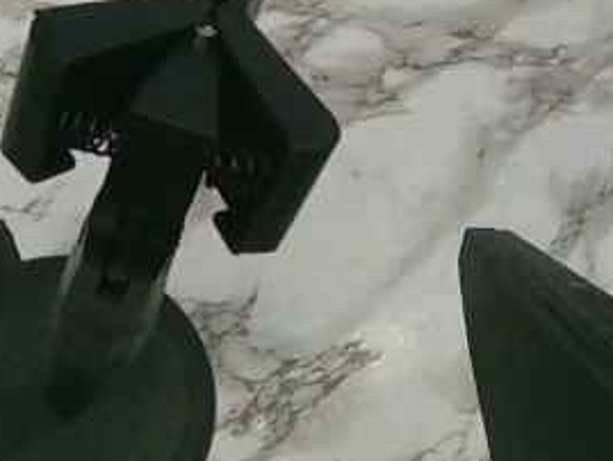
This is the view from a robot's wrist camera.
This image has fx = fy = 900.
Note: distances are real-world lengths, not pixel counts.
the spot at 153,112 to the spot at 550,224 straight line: 13 inches
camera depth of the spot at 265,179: 6 inches
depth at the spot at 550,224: 17 inches
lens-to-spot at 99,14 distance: 5 inches
